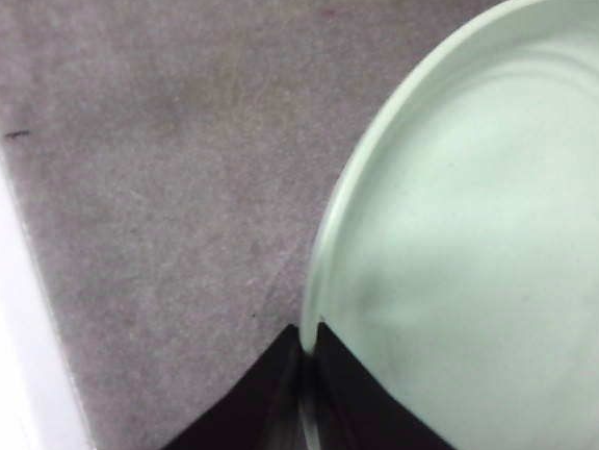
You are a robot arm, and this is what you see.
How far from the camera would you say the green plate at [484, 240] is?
Approx. 15.0 centimeters
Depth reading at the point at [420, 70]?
Approx. 11.7 centimeters
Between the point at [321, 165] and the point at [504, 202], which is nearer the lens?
The point at [504, 202]
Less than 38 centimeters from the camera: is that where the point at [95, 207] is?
Yes
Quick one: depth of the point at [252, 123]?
Approx. 20.0 centimeters
